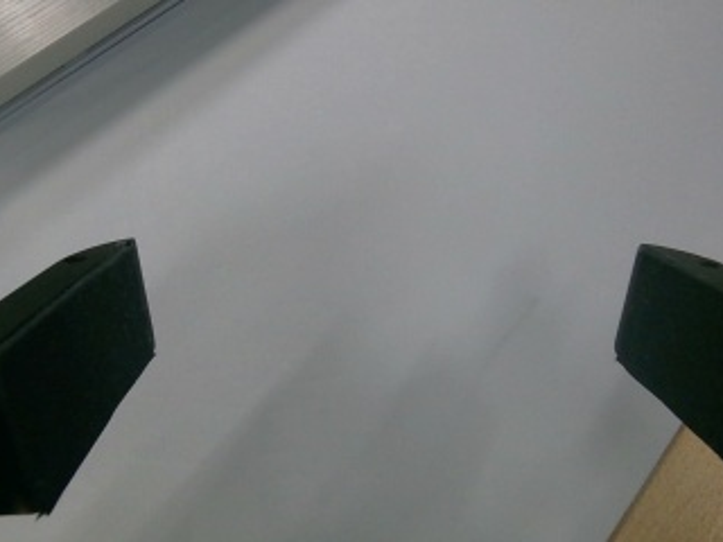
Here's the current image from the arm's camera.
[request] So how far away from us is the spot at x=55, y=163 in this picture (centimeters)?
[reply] 18.3 centimetres
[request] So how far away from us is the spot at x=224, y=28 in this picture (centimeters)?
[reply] 21.3 centimetres
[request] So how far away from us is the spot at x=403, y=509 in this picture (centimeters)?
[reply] 11.6 centimetres
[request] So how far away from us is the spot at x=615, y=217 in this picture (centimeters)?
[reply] 15.1 centimetres
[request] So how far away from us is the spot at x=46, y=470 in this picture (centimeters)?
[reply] 6.6 centimetres
